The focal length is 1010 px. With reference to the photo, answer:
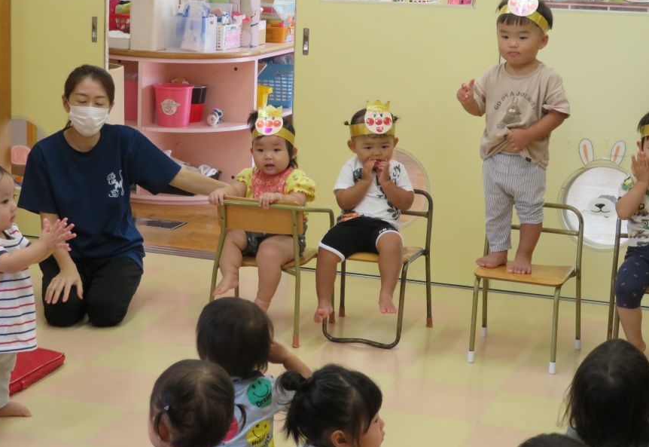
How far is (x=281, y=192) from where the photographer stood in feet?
14.2

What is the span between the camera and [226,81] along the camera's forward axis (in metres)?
6.93

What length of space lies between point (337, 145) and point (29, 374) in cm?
208

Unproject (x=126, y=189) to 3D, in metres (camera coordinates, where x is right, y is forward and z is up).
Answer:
(-0.89, 4.48, 0.15)

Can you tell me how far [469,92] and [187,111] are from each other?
2.83m

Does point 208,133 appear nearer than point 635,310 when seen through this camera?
No

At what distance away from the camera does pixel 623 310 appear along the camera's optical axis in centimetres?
391

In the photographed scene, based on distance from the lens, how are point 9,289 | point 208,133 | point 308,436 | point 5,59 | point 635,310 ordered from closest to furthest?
point 308,436 → point 9,289 → point 635,310 → point 5,59 → point 208,133

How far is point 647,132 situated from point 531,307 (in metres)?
1.17

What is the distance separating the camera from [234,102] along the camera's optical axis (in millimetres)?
6958

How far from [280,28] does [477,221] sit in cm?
326

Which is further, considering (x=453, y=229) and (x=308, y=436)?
(x=453, y=229)

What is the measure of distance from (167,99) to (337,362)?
3.16 meters

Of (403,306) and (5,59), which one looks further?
(5,59)

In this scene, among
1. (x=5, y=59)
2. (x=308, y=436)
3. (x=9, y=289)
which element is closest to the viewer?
(x=308, y=436)

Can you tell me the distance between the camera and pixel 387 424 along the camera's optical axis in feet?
11.1

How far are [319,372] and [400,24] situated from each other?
3074mm

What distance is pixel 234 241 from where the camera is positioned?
4.30 metres

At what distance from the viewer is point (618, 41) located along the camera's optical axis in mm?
4584

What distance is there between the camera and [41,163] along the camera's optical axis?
14.2 ft

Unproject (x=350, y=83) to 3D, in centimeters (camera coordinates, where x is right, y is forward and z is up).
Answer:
(13, 501, 70)

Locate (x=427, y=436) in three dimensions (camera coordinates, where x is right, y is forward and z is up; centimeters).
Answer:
(34, 330, -70)

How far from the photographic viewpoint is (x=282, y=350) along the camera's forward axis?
2.55m
